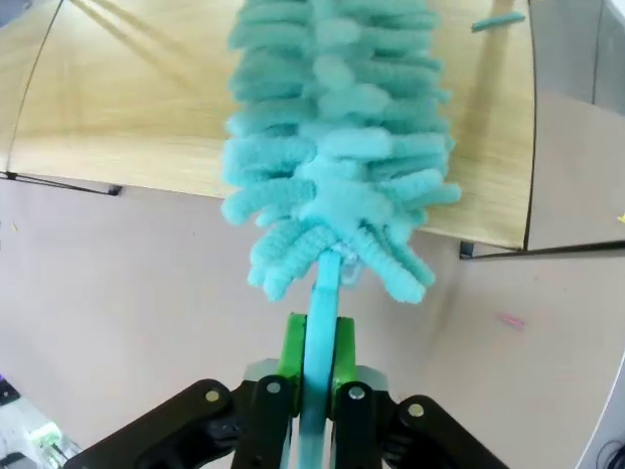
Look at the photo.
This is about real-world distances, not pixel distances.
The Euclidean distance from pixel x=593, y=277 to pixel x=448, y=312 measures 146 mm.
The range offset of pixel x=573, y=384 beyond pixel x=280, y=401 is 172 mm.
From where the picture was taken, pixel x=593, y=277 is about 261 mm away.
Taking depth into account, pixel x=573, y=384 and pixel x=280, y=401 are 326 mm apart.
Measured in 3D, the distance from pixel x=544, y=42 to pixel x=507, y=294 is 248 mm.
